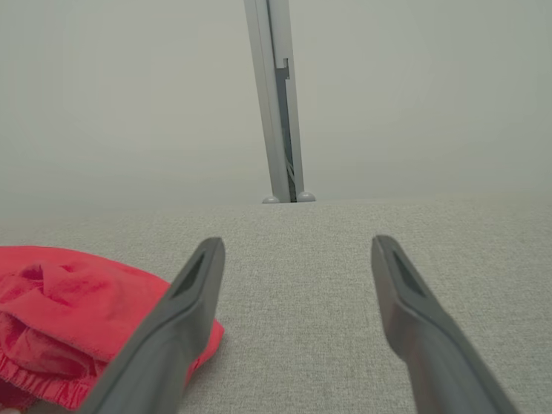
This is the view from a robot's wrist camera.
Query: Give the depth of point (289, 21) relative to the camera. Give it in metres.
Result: ~0.628 m.
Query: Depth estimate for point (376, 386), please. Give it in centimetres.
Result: ~21.3 cm.
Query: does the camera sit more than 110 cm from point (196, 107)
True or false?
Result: False.
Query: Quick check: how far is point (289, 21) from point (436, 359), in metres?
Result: ~0.658 m.
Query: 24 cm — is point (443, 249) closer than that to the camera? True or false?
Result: False.
